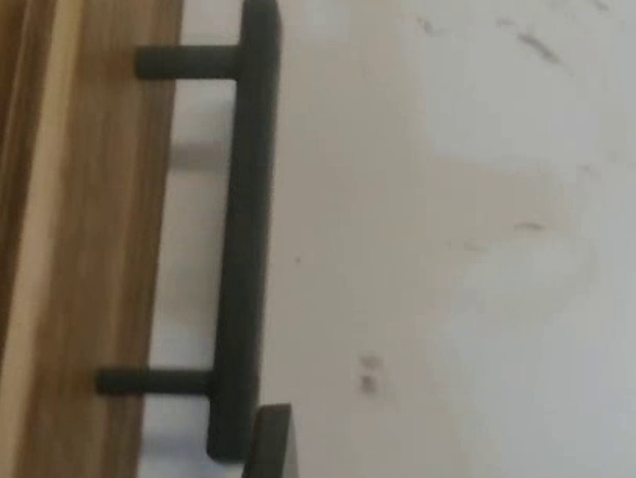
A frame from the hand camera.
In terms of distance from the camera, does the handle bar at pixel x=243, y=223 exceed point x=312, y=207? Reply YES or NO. NO.
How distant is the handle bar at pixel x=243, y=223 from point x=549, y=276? 13.2 cm.
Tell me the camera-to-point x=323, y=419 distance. 37.9 cm.
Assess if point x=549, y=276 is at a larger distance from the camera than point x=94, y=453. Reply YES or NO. YES.
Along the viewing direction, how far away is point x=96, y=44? 33.1 cm.
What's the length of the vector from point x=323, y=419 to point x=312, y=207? 9.3 cm.
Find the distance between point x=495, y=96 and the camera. 42.0 cm.
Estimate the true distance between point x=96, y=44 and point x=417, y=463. 19.6 cm.
